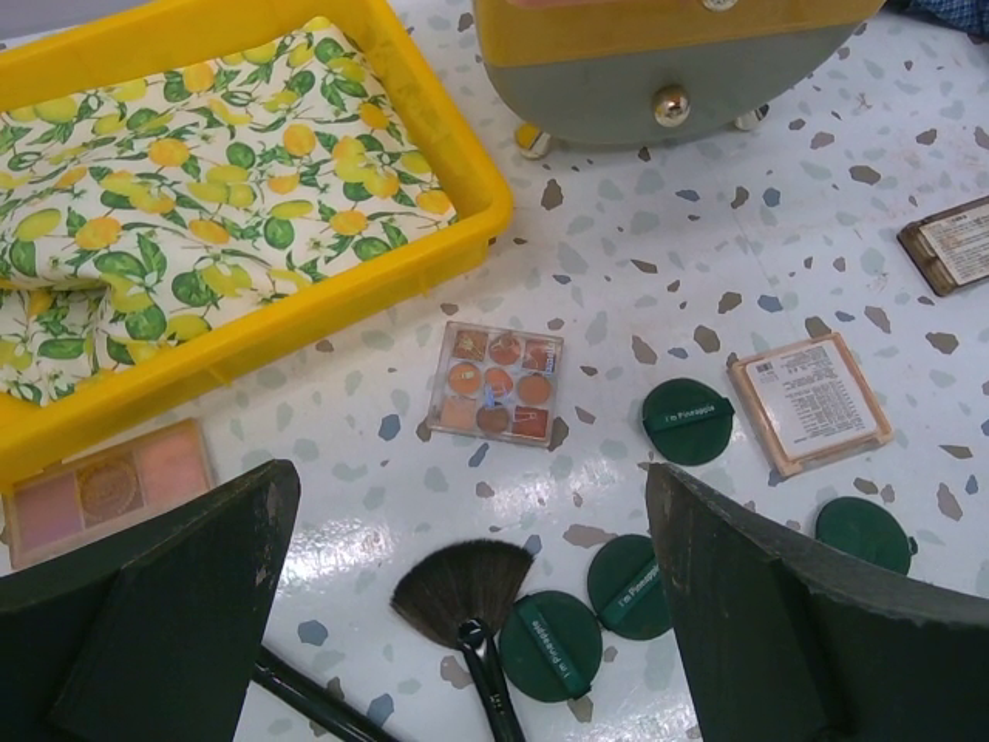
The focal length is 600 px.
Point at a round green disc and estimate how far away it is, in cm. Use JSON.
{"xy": [853, 526], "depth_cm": 32.4}
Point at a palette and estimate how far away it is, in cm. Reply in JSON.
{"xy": [496, 374], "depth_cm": 35.2}
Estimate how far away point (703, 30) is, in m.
0.319
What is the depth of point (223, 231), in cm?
34.0
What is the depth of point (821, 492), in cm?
33.7
